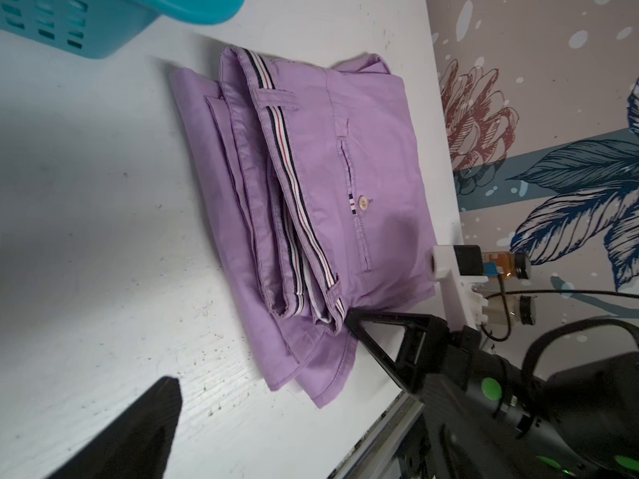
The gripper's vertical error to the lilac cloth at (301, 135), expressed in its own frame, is 5.5 cm up.
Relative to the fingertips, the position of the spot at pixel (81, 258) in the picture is higher.
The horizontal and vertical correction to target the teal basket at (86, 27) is 10.4 cm to the left and 11.3 cm up.
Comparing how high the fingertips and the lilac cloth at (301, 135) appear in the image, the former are lower.
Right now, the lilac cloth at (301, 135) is 18.7 cm from the gripper tips.
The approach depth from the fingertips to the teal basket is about 9.2 cm.
